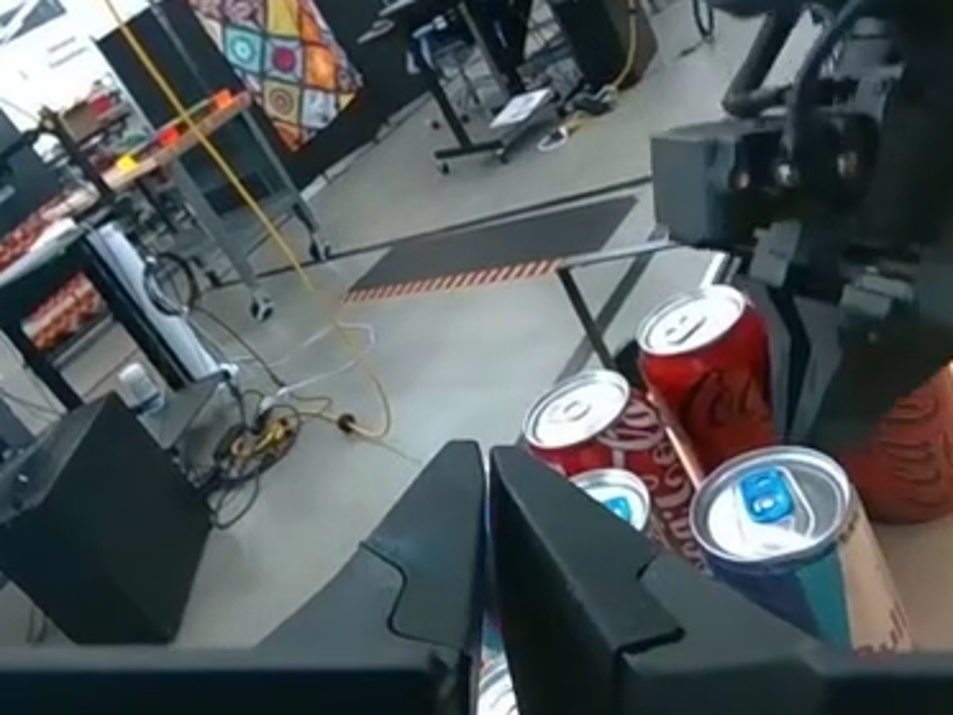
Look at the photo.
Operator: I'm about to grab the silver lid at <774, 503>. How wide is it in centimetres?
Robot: Around 5.0 cm across.
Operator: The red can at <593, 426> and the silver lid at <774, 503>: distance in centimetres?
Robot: roughly 11.4 cm
